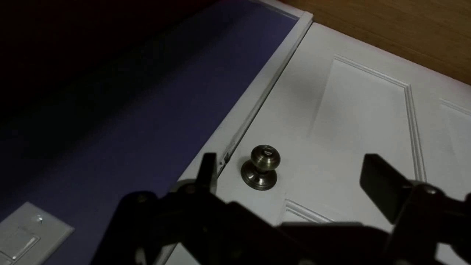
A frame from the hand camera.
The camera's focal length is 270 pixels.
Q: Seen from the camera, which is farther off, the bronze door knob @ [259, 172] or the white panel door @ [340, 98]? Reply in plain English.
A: The white panel door is more distant.
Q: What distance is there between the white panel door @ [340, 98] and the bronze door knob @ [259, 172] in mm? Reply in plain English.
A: My estimate is 433mm.
